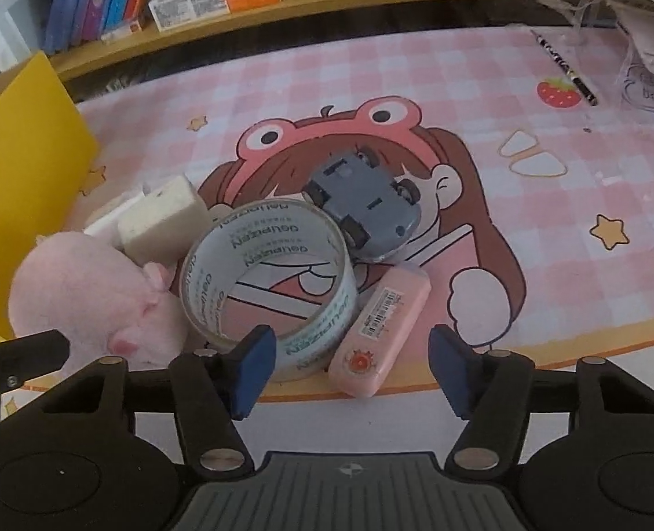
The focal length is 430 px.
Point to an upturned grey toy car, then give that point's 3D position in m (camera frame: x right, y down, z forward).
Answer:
[363, 205], at (0.018, -0.029, 0.210)

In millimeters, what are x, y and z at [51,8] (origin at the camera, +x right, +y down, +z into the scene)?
(-376, -330, 413)

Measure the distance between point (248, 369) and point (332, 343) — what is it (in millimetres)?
95

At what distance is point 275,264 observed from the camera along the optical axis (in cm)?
25.2

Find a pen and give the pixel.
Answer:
(566, 69)

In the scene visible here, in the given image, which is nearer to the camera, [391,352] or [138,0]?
[391,352]

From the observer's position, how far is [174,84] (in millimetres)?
406

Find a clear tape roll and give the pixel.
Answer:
(270, 228)

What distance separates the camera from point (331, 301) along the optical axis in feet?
0.609

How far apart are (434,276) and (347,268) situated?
0.189ft

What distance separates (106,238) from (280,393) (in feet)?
0.500

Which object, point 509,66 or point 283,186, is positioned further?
point 509,66

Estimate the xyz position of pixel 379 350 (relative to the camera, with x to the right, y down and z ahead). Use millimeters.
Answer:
(23, 38, 190)

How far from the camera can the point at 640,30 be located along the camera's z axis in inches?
9.15

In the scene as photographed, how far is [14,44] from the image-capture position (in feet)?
1.232

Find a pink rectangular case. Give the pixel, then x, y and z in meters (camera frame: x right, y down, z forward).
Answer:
[383, 329], at (0.026, 0.030, 0.196)

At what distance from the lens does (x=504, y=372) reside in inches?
3.39

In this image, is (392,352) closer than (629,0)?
Yes

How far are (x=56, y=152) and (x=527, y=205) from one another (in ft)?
1.190

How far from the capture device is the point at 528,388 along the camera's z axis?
79 mm

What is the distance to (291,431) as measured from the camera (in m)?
0.196
